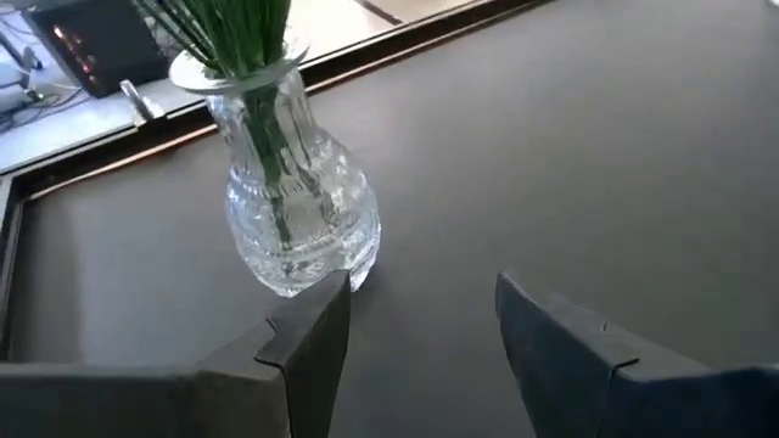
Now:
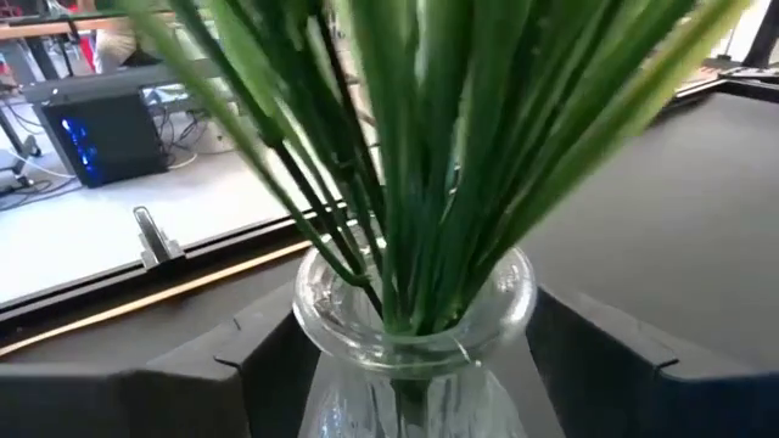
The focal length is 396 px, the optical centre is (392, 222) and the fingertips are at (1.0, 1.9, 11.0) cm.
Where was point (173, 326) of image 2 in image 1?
[166, 170]
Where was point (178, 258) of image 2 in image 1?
[160, 118]
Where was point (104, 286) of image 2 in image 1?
[106, 142]
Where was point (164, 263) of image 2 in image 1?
[150, 122]
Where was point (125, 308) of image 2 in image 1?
[127, 160]
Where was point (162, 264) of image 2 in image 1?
[148, 122]
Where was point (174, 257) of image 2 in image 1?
[157, 117]
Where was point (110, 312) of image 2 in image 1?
[116, 163]
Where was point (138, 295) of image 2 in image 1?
[135, 150]
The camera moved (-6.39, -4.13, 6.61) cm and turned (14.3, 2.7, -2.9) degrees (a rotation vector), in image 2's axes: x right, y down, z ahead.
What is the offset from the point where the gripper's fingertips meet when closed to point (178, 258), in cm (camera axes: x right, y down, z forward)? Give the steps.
In image 1: (160, 118)
Lens distortion: small
With the camera's turn undone = (160, 118) rotated by (-14.3, -2.7, 2.9) degrees = (147, 206)
Parallax in y = 206 - 258 = -52 px
Pixels from centre = 206 - 222 = -16 px
Depth = (focal length * move down - pixels from centre * move ahead) / parallax = (396 * (-4.13) - (-16) * 6.61) / (-52) = (-1635.48 - (-105.76)) / (-52) = -1529.72 / (-52) = 29.4 cm
Right of the camera = (x - centre x) * depth / focal length = (178 - 392) * 29.4 / 396 = -15.9 cm
Down from the camera = (y - centre y) * depth / focal length = (258 - 222) * 29.4 / 396 = 2.7 cm
Offset = (right, down, depth) - fingertips = (-15.9, 2.7, 29.4) - (1.0, 1.9, 11.0) = (-16.9, 0.8, 18.4) cm
If I closed now, would that point be between the fingertips? no
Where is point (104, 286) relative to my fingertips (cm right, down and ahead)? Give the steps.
In image 1: (106, 142)
Lens distortion: small
With the camera's turn undone = (106, 142) rotated by (-14.3, -2.7, 2.9) degrees = (86, 226)
Parallax in y = 226 - 286 = -60 px
Pixels from centre = 226 - 222 = 4 px
Depth = (focal length * move down - pixels from centre * move ahead) / parallax = (396 * (-4.13) - 4 * 6.61) / (-60) = (-1635.48 - 26.44) / (-60) = -1661.92 / (-60) = 27.7 cm
Right of the camera ~ -20.4 cm
Down from the camera ~ 4.6 cm
Offset = (right, down, depth) - fingertips = (-20.4, 4.6, 27.7) - (1.0, 1.9, 11.0) = (-21.4, 2.7, 16.7) cm
If I closed now, would that point be between the fingertips? no
